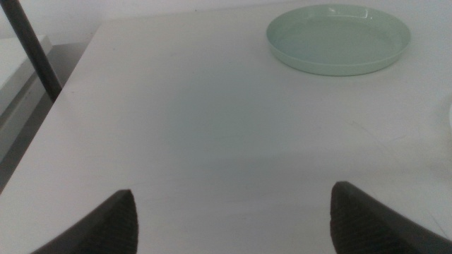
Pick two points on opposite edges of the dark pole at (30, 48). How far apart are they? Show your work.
Real span ≈ 1.9 cm
Edges: (25, 51), (40, 44)
Apparent span = sqrt((40 - 25)^2 + (51 - 44)^2) = 17 px
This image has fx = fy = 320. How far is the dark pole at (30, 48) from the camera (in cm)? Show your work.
Distance = focal length * real span / apparent span = 320 * 1.9 / 17 = 35.8 cm
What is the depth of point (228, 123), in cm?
33.2
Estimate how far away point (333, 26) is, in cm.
48.3
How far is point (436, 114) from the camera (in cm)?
31.3
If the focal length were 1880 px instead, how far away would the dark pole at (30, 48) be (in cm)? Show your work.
Distance = focal length * real span / apparent span = 1880 * 1.9 / 17 = 210.1 cm
